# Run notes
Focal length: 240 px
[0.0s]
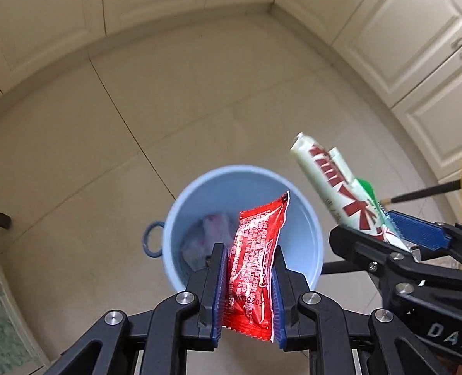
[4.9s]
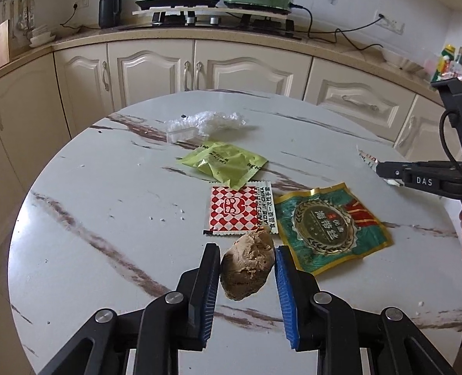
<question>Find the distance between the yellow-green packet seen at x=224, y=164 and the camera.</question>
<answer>30.2 cm</answer>
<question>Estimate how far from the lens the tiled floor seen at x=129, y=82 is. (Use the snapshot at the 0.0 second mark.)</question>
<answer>80.4 cm</answer>
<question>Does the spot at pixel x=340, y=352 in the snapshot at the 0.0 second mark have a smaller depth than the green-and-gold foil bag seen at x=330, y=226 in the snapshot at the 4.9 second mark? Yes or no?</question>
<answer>yes</answer>
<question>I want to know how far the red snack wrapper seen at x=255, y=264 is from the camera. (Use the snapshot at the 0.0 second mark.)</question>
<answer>10.4 cm</answer>
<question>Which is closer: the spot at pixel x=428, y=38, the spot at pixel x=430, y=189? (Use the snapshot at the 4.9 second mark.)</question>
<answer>the spot at pixel x=430, y=189</answer>
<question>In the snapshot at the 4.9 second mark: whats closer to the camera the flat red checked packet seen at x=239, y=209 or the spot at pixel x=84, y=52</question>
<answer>the flat red checked packet seen at x=239, y=209</answer>
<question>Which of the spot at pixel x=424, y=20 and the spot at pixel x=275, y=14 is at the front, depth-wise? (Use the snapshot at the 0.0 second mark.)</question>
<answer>the spot at pixel x=424, y=20</answer>
